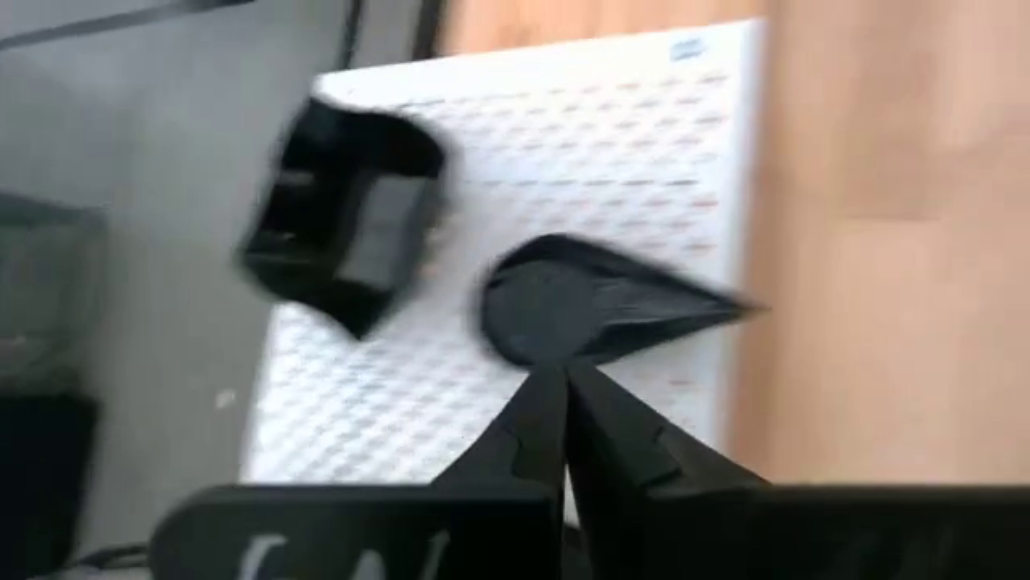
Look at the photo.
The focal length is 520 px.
1. The stand at pixel 382,229 or the teardrop plate at pixel 596,306: which one is nearer the camera?
teardrop plate
2. I'm curious how wide the teardrop plate at pixel 596,306 is. (Unit: cm) Number only.
3.7
3. The teardrop plate at pixel 596,306 and the stand at pixel 382,229: distance? (Unit: cm) Number only.
9.1
4. Length of the teardrop plate at pixel 596,306 (longest side)? (Unit: cm) Number only.
7.7
